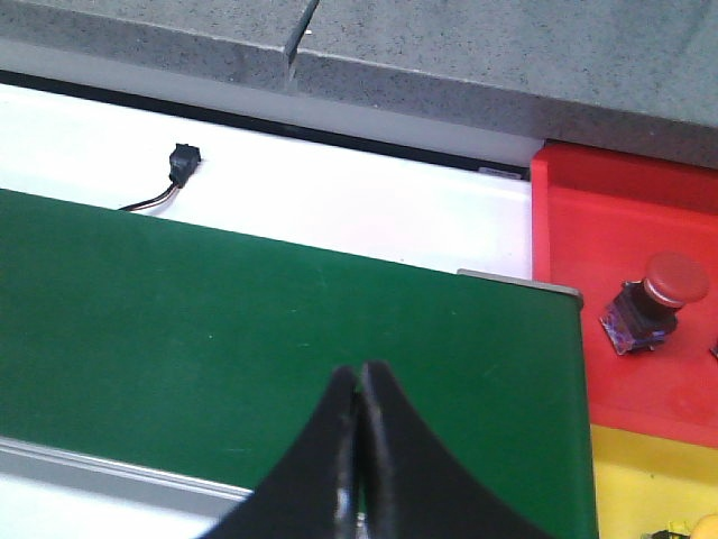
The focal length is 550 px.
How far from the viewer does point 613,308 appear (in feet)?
1.286

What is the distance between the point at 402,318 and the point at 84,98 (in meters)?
0.393

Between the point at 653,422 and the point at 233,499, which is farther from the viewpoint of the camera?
the point at 653,422

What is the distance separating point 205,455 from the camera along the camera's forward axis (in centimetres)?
26.9

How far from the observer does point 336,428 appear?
0.086 meters

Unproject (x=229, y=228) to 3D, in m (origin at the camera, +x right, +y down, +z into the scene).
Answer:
(-0.107, -0.023, 0.440)

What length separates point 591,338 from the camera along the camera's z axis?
1.308ft

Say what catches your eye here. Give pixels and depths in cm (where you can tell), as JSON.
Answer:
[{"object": "yellow tray", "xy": [640, 484], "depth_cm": 33.8}, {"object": "red tray", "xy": [628, 225], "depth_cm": 47.2}, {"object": "red button", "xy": [651, 297], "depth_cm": 35.2}, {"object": "wire", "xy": [181, 163]}]

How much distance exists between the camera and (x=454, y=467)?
0.248 feet

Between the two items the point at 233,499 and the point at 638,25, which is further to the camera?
the point at 638,25

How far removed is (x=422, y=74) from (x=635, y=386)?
27.5 centimetres

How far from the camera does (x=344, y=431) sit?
0.281ft

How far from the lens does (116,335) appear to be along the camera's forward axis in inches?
11.98

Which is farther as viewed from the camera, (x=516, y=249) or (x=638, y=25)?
(x=638, y=25)

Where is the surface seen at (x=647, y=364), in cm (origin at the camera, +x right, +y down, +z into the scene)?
(20.0, 7.5, 38.9)

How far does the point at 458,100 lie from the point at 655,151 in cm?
16.2

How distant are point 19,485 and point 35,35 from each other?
372mm

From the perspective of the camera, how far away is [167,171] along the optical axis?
1.542 feet
